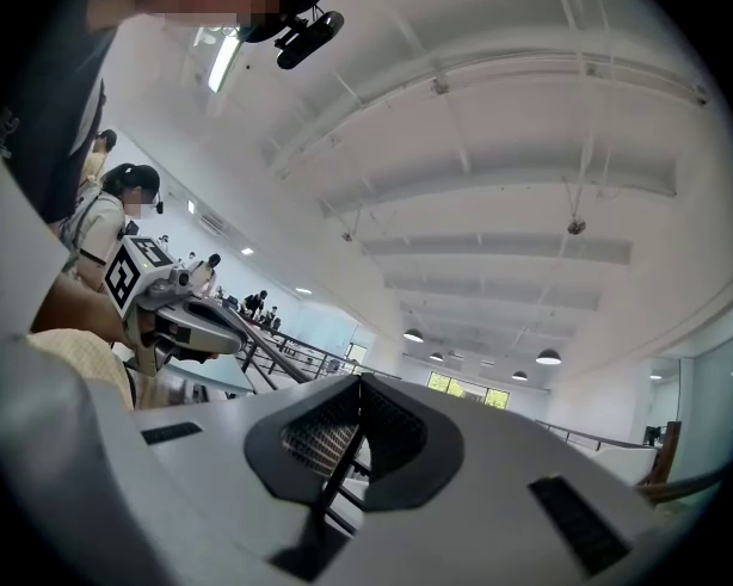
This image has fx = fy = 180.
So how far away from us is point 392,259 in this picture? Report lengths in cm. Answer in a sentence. Point 392,259 appears at a camera distance of 470.4 cm.
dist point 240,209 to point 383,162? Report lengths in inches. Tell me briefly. Straight-line distance, point 240,209 to point 383,162: 101.7 in.
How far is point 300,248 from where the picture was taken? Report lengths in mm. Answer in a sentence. The distance between the lens and point 300,248 is 3651 mm.
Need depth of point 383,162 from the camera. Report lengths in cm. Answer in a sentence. Seen from the camera, point 383,162 lies at a depth of 229.8 cm.
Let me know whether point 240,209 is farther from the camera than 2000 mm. Yes
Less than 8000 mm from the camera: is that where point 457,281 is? Yes
